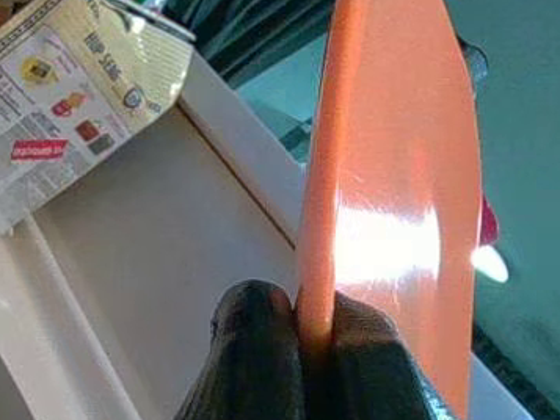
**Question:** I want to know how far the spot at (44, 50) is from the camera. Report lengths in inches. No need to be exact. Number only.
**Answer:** 16

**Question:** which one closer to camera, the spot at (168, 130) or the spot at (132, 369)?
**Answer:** spot at (132, 369)

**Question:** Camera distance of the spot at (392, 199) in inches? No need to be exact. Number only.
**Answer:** 7

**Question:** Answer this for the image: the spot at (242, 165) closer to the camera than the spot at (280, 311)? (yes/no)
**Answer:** no

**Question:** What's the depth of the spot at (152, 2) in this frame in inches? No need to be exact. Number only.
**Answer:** 21

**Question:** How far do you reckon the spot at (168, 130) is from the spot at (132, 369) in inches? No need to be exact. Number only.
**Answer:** 8

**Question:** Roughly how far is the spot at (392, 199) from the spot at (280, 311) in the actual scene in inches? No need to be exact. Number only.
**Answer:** 4

